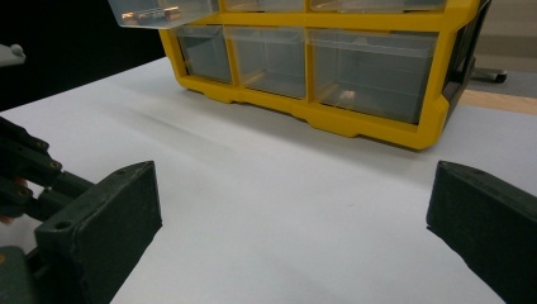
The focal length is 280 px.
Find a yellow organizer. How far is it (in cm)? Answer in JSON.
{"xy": [383, 62], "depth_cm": 24.7}
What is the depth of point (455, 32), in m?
0.199
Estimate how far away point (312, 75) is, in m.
0.298
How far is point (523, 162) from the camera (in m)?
0.229
